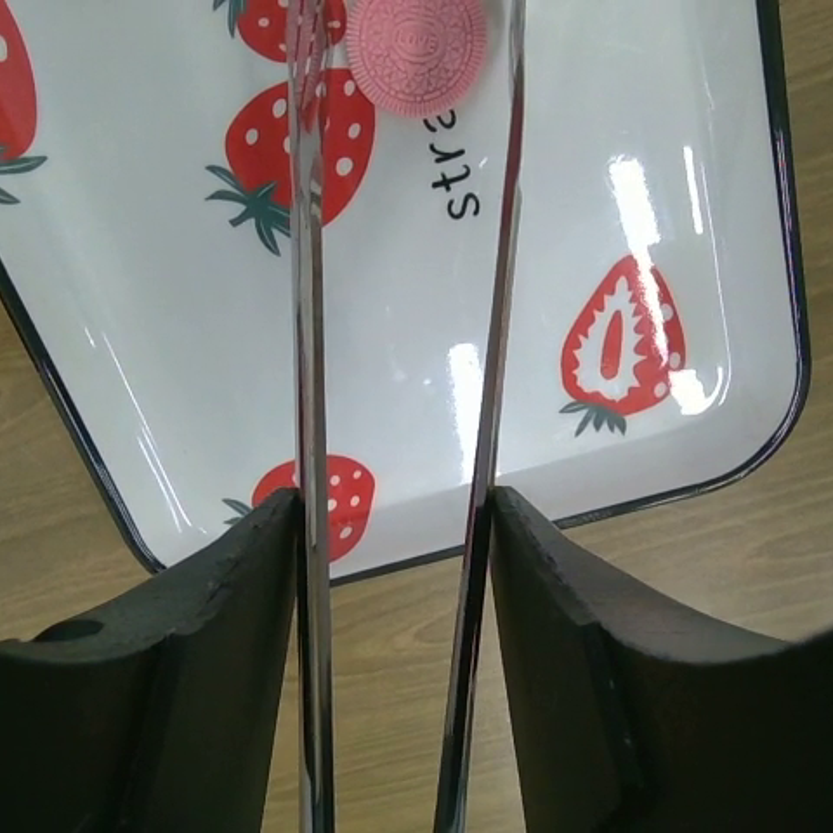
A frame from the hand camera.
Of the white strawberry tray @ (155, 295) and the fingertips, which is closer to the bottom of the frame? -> The fingertips.
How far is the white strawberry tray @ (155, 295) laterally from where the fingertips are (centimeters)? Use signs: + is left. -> 8.8
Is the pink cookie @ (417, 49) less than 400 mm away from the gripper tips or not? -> Yes.
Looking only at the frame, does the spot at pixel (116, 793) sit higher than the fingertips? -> No.
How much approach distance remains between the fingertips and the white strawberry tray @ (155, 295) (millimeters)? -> 111
